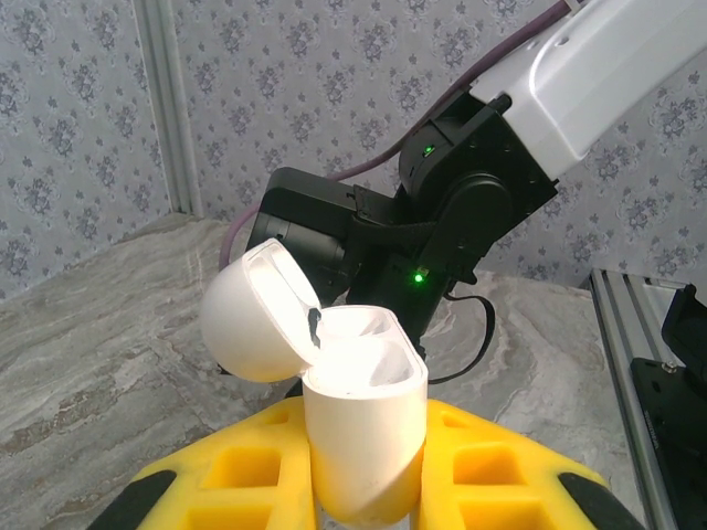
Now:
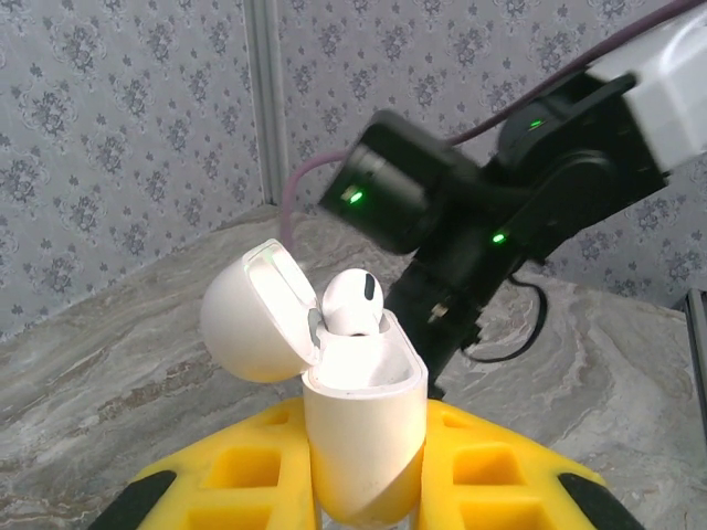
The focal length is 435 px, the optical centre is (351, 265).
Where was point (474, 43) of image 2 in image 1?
[380, 39]
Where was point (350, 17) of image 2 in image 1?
[252, 11]
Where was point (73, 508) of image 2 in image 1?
out of view
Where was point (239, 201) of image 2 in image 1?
[142, 210]
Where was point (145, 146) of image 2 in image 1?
[20, 150]
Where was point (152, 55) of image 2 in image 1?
[22, 45]
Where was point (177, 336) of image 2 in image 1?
[71, 363]
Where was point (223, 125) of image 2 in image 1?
[118, 127]
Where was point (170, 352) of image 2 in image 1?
[63, 383]
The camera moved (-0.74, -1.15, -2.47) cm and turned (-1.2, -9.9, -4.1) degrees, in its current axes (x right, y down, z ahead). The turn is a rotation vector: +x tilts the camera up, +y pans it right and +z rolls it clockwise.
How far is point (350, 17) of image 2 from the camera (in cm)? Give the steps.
In image 1: (252, 11)
Lens distortion: small
Corrected for the turn = (252, 11) rotated by (1.2, 9.9, 4.1) degrees = (346, 0)
Shift in y = 0 - 17 = -17 px
Pixels from centre = 0 - 265 = -265 px
Depth = (focal length * move down - pixels from centre * move ahead) / shift = (435 * (-1.15) - (-265) * (-2.47)) / (-17) = (-500.25 - 654.55) / (-17) = -1154.8 / (-17) = 67.9 cm
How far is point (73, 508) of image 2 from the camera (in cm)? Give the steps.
In image 1: out of view, so can't triangulate
Estimated depth ~ 33.8 cm
